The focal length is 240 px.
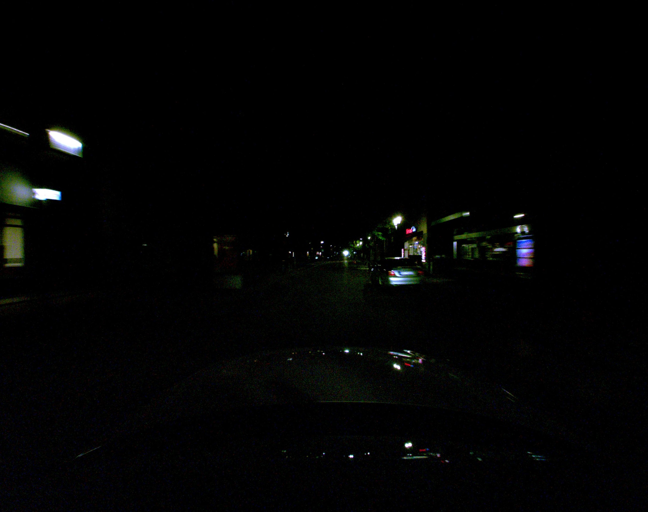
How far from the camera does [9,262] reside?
9.77 meters

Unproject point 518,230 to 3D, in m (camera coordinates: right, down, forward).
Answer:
(7.72, -0.96, 9.86)

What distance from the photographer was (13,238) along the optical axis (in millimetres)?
9640

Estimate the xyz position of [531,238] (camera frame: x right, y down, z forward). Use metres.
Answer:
(7.49, -0.57, 8.94)

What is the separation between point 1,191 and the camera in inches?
354

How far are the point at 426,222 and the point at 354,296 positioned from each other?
13.6m

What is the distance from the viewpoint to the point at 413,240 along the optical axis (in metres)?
24.0

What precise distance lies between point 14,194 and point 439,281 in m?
18.7

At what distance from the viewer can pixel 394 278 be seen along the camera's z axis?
388 inches

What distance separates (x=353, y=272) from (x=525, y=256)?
41.5ft

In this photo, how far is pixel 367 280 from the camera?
583 inches

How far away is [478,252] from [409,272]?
18.2 feet

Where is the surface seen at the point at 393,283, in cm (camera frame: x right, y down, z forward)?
(266, 116, 998)

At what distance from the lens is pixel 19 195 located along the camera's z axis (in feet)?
31.3

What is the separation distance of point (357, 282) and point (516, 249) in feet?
23.8

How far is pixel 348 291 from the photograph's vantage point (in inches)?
395

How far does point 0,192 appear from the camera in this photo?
8.96 metres

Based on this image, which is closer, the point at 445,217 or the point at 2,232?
the point at 2,232

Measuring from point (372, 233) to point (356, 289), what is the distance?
13285mm

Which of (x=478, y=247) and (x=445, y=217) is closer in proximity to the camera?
(x=478, y=247)
